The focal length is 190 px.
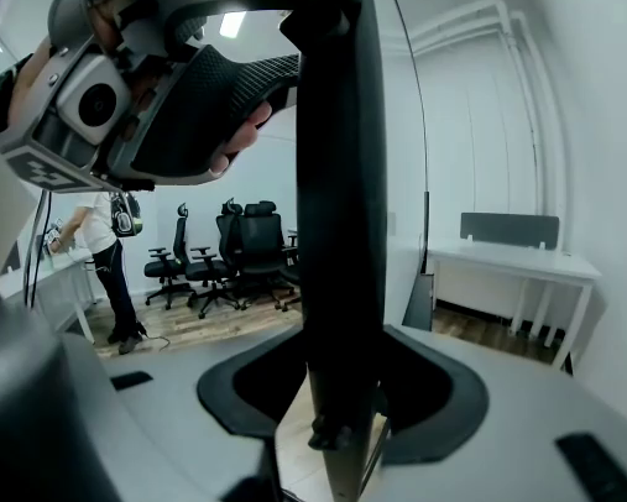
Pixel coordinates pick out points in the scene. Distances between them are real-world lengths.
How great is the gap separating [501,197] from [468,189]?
1.027 feet

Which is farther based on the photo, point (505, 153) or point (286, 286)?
point (286, 286)

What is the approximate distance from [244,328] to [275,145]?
2.866 metres

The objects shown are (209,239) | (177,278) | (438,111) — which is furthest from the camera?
(209,239)

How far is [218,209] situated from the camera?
2.737 metres

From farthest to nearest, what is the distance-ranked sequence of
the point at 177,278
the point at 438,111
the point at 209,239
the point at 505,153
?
1. the point at 209,239
2. the point at 177,278
3. the point at 438,111
4. the point at 505,153

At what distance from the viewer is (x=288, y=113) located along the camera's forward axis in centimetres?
293.6

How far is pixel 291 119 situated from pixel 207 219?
2288 mm

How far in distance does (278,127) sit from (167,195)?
2137 mm

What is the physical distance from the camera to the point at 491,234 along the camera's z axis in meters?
1.139

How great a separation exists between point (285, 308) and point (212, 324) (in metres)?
0.761

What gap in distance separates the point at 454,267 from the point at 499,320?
0.690 meters

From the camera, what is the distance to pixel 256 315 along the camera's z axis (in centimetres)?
188.5

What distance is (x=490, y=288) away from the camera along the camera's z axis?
4.119ft

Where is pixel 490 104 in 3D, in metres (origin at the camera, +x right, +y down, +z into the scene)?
(1.512, -1.282, 0.902)

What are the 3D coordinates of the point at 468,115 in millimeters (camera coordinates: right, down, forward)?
(1398, -1253, 1110)

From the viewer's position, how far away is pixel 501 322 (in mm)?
1171

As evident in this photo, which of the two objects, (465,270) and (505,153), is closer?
(505,153)

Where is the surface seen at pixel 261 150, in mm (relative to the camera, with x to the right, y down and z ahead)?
(-916, -1683, 2889)

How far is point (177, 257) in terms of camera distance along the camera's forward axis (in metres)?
2.238

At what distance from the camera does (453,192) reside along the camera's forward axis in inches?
56.34

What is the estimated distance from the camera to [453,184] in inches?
55.71

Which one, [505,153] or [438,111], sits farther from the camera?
[438,111]
